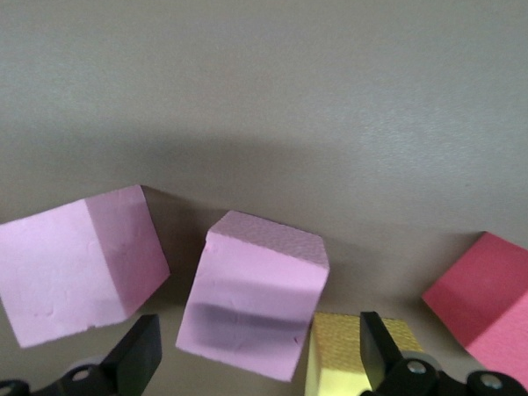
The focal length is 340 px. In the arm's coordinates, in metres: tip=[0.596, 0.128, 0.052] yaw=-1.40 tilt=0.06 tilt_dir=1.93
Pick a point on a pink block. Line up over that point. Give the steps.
Pink block: pixel (254, 306)
Where the gripper would land: (260, 317)
Error right in the image ≈ -0.003 m
Error up in the image ≈ 0.007 m
Image right, in the arm's axes = (cos(yaw), sin(yaw)) = (cos(-1.40), sin(-1.40)) = (0.170, -0.985)
Image up, in the arm's axes = (-sin(yaw), cos(yaw)) = (0.985, 0.170)
Move = error right * image right + error up * image up = -0.003 * (0.170, -0.985) + 0.007 * (0.985, 0.170) = (0.006, 0.004) m
New position = tip + move = (0.596, 0.128) + (0.006, 0.004) = (0.602, 0.132) m
Distance to move = sqrt(0.006^2 + 0.004^2) = 0.007 m
Already lined up (within 0.02 m)? 0.007 < 0.02, so yes
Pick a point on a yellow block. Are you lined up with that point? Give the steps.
Yellow block: pixel (352, 359)
Where the gripper would land: (260, 317)
Error right in the image ≈ 0.047 m
Error up in the image ≈ -0.029 m
Image right, in the arm's axes = (cos(yaw), sin(yaw)) = (cos(-1.40), sin(-1.40)) = (0.170, -0.985)
Image up, in the arm's axes = (-sin(yaw), cos(yaw)) = (0.985, 0.170)
Move = error right * image right + error up * image up = 0.047 * (0.170, -0.985) + (-0.029) * (0.985, 0.170) = (-0.021, -0.051) m
New position = tip + move = (0.596, 0.128) + (-0.021, -0.051) = (0.575, 0.077) m
Distance to move = sqrt((-0.021)^2 + (-0.051)^2) = 0.055 m
Lined up (within 0.02 m)? 0.055 >= 0.02, so no
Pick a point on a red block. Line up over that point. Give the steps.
Red block: pixel (500, 298)
Where the gripper would land: (260, 317)
Error right in the image ≈ 0.118 m
Error up in the image ≈ 0.006 m
Image right, in the arm's axes = (cos(yaw), sin(yaw)) = (cos(-1.40), sin(-1.40)) = (0.170, -0.985)
Image up, in the arm's axes = (-sin(yaw), cos(yaw)) = (0.985, 0.170)
Move = error right * image right + error up * image up = 0.118 * (0.170, -0.985) + 0.006 * (0.985, 0.170) = (0.026, -0.115) m
New position = tip + move = (0.596, 0.128) + (0.026, -0.115) = (0.622, 0.013) m
Distance to move = sqrt(0.026^2 + (-0.115)^2) = 0.118 m
Already lined up (within 0.02 m)? 0.118 >= 0.02, so no
